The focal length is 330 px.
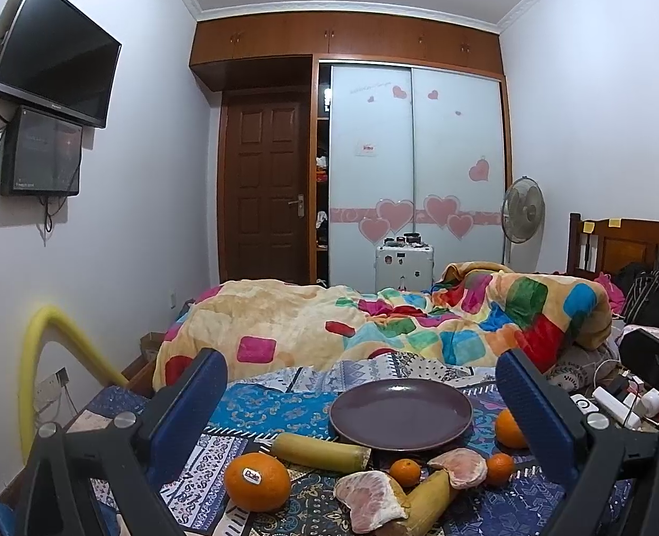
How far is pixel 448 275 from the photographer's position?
135.5 cm

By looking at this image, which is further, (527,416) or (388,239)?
(388,239)

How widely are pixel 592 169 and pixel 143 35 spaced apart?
8.904 feet

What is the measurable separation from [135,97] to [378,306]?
1.752 m

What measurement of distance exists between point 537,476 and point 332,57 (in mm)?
2569

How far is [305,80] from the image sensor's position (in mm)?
2520

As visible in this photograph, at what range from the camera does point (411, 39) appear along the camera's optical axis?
6.666 ft

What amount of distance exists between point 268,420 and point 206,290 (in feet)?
8.593

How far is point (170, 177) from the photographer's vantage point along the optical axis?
2.062 metres

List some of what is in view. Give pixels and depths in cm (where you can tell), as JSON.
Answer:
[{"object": "yellow foam tube", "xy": [29, 358]}, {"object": "colourful quilt", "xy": [388, 325]}, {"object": "empty purple plate", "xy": [401, 413], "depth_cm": 42.5}]

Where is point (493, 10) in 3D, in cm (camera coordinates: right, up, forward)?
(124.3, 205.7, 172.2)

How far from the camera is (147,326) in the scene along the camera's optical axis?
5.751 feet

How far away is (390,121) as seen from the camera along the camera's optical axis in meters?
2.191

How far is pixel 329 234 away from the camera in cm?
232.6

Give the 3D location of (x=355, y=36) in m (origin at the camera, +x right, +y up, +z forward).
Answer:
(0.156, 1.770, 2.035)

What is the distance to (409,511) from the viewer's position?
199 millimetres

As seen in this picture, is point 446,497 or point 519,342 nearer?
point 446,497

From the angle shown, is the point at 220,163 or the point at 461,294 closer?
the point at 461,294
